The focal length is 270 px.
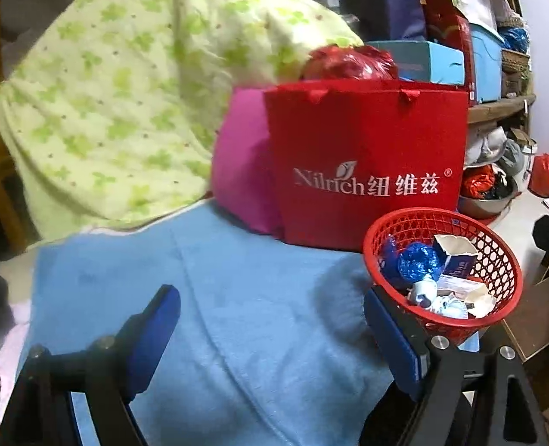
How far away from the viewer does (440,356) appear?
64 millimetres

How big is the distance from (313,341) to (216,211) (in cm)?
54.3

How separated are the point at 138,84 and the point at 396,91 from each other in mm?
982

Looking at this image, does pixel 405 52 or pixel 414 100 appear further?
pixel 405 52

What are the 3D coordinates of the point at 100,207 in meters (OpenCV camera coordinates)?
(-0.639, -0.055, 0.824)

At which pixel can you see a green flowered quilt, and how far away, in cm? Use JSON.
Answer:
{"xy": [133, 85], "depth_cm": 84.9}

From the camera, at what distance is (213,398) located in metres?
0.303

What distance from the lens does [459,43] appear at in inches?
19.89

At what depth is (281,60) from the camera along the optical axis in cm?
64.1

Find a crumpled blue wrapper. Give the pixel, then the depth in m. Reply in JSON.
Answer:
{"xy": [417, 261], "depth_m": 0.329}

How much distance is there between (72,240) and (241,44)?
791 mm

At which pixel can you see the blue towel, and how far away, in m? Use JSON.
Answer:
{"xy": [227, 288], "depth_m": 0.494}

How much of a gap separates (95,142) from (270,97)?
0.845m

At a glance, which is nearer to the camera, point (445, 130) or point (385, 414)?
point (385, 414)

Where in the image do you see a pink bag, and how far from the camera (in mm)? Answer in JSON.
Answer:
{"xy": [240, 171], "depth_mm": 604}

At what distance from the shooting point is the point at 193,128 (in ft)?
3.202

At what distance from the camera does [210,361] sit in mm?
357

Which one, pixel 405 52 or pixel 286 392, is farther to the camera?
pixel 405 52

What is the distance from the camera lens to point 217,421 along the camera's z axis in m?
0.272

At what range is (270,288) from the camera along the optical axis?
0.481 m

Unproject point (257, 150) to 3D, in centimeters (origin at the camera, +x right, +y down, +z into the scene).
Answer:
(-3.8, -16.0, 57.5)

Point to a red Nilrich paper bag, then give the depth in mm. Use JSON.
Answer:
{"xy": [365, 171], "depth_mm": 382}

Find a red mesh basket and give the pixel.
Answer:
(504,261)
